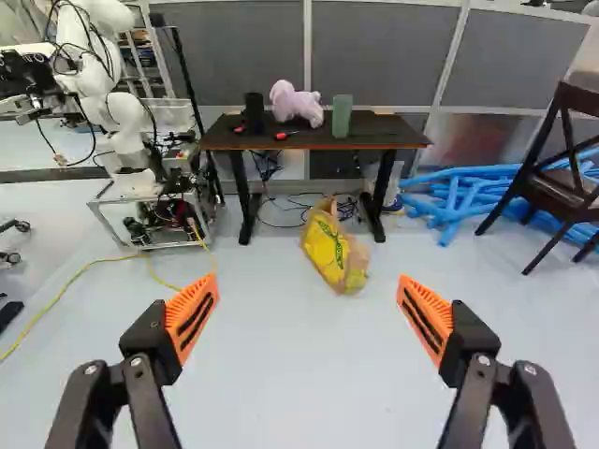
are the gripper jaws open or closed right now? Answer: The jaws are open, with nothing between the fingertips.
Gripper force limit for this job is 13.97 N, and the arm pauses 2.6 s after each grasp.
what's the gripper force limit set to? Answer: 13.97 N
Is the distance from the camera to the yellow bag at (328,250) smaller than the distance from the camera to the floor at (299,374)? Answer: no
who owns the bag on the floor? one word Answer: Unknown
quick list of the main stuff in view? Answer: table, plush toy, two cylindrical containers, yellow bag, chair, blue tubes, white robot arm, gripper fingers
